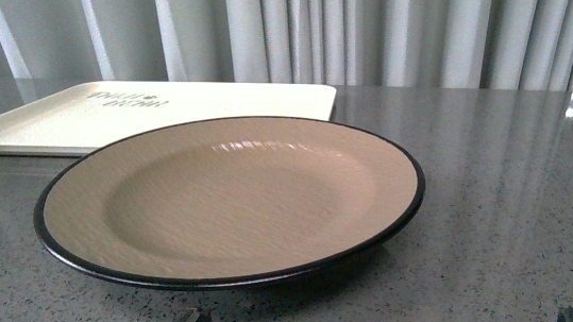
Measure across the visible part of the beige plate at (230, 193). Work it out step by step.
Real size ≈ 20.9 cm
Edges: (34, 223), (424, 181)
Size in the image = sqrt((424 - 34)^2 + (223 - 181)^2) = 392 px
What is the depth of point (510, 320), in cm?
22.0
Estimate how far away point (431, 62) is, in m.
0.685
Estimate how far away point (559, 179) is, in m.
0.376
